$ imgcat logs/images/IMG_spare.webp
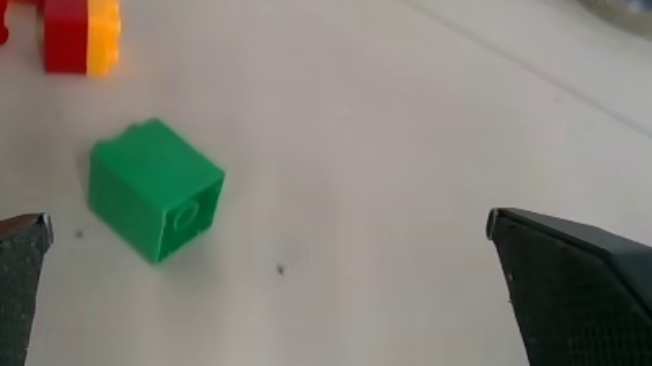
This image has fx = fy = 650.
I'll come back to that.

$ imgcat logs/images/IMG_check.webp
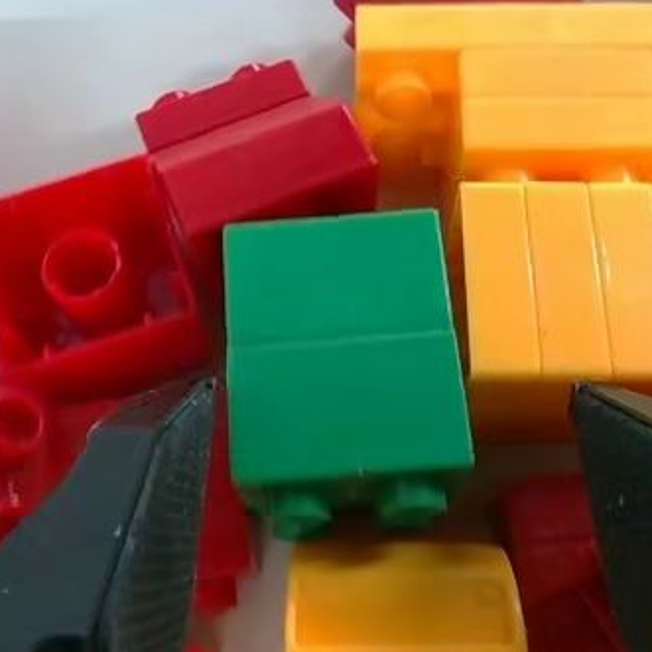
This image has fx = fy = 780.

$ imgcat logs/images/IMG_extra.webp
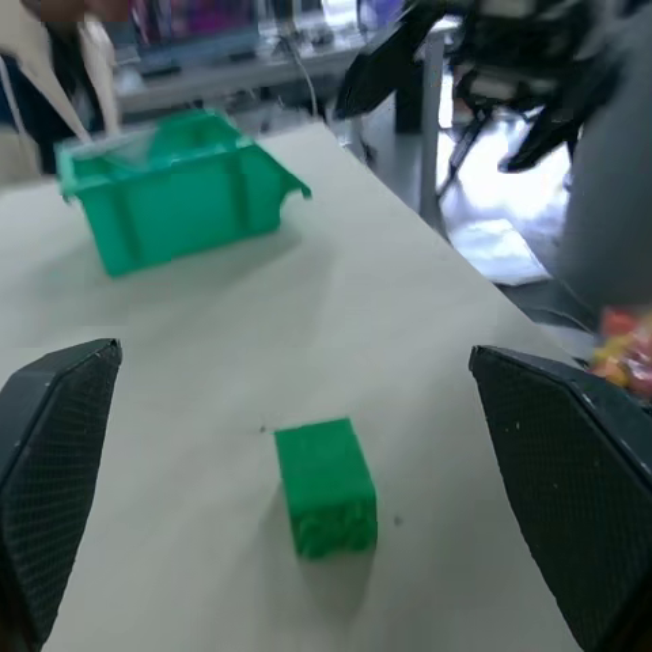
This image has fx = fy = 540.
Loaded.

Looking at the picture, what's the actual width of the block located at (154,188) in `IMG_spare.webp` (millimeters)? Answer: It measures about 50 mm.
